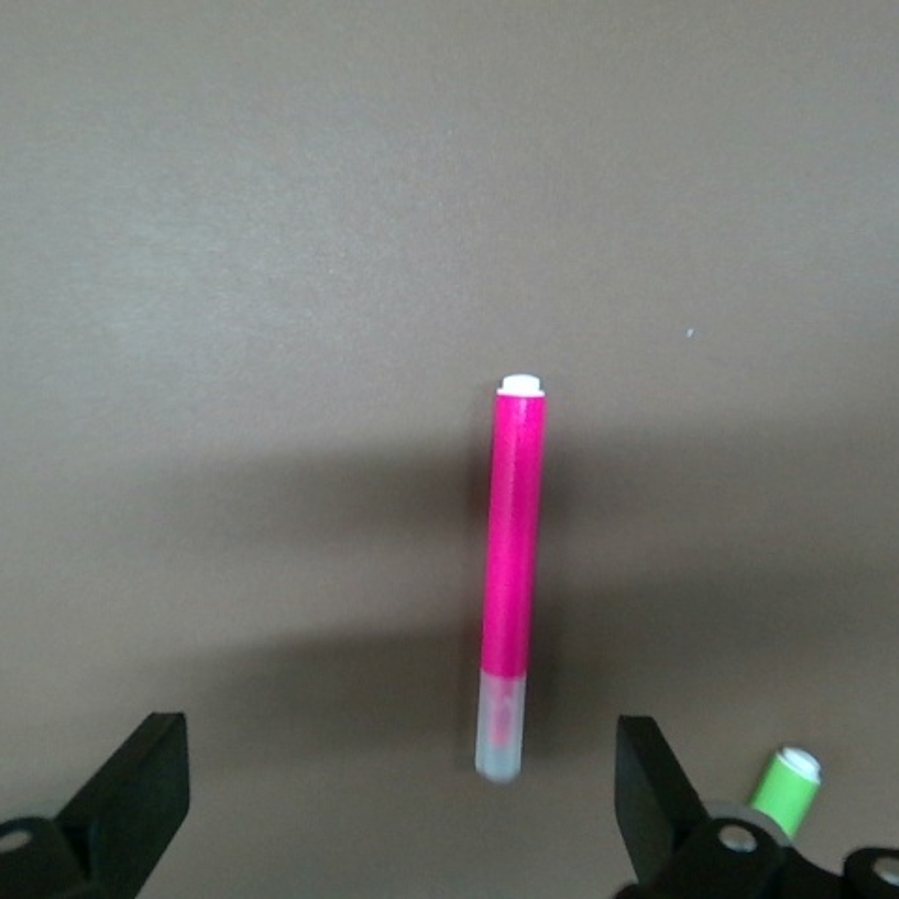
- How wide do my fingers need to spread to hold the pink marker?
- 1.5 cm
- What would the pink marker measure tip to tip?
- 13.8 cm
